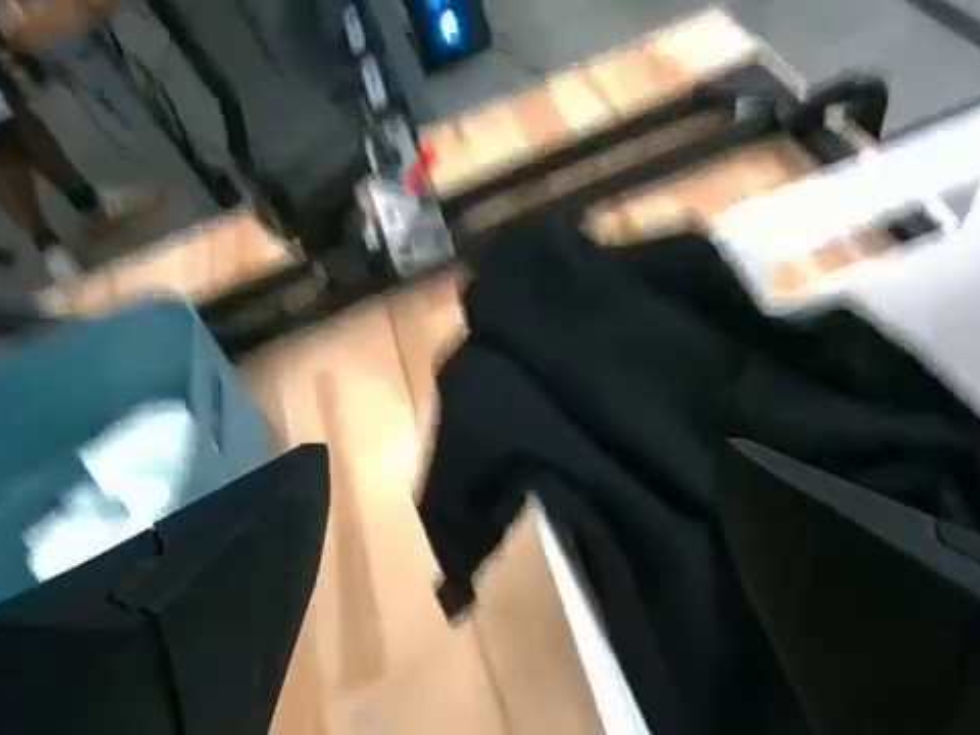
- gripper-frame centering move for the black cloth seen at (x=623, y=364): 1.5 inches to the right, then 0.9 inches down.
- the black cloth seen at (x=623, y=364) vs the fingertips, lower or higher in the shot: Higher.
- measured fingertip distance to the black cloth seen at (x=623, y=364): 4.9 inches.
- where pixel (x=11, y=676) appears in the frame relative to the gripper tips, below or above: Below.
